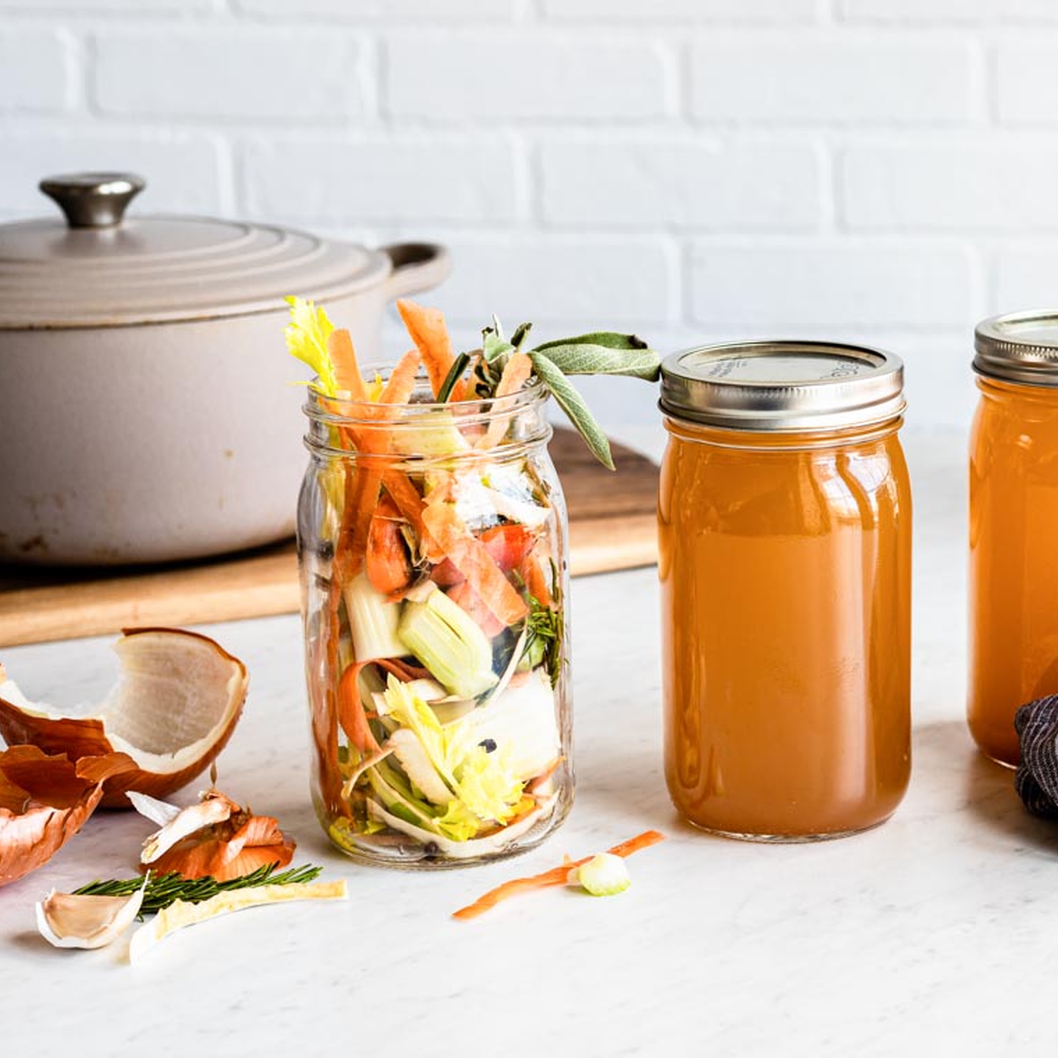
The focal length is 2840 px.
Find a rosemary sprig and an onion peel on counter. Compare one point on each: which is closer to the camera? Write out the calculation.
Rosemary sprig: at (194, 886), depth ≈ 99.2 cm
Onion peel on counter: at (137, 713), depth ≈ 110.8 cm
Depths: 99.2 < 110.8
Closer to the camera: rosemary sprig
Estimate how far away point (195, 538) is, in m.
1.31
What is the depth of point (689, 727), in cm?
103.7
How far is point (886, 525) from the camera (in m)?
1.02
